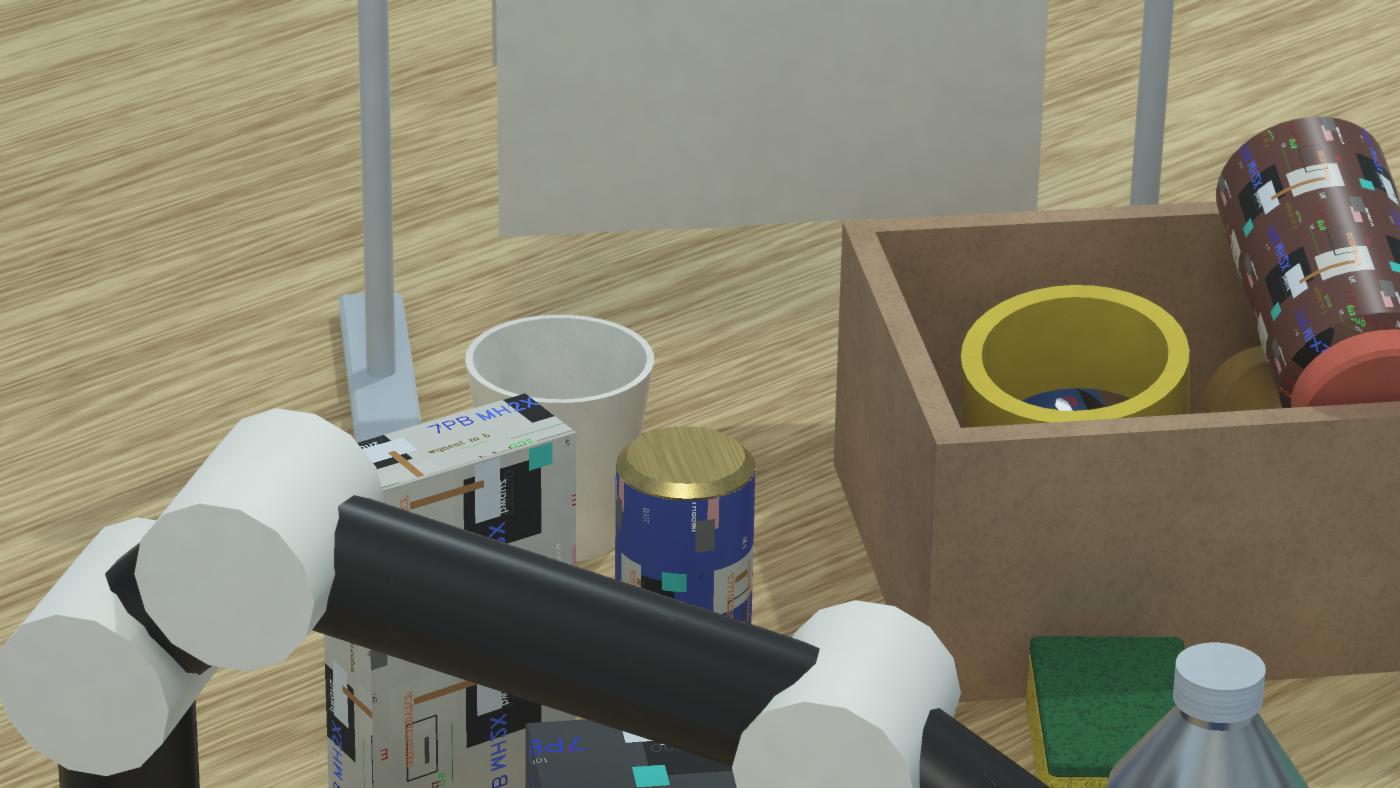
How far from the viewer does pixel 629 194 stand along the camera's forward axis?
1851 millimetres

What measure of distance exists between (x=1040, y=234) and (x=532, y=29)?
0.238 m

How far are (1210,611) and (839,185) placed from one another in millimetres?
299

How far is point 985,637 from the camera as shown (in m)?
1.663

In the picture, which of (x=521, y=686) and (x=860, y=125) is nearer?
(x=521, y=686)

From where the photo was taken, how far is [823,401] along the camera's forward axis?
189.9cm

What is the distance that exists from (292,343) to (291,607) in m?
0.658

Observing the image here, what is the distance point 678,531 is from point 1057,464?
0.164 metres

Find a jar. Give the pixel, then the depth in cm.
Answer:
(1318,258), 168.0 cm

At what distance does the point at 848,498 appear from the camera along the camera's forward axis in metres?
1.816

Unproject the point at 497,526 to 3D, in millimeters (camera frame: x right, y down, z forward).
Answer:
(-75, 49, 1542)

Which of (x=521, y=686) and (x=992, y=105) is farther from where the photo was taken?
(x=992, y=105)

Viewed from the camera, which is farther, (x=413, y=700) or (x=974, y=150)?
(x=974, y=150)

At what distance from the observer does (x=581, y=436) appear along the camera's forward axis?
1.729m

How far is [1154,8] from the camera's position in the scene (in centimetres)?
185.1

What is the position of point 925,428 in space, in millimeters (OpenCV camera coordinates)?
(89, 14, 1638)

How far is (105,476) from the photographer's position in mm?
1827

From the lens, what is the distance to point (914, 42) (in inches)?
72.32
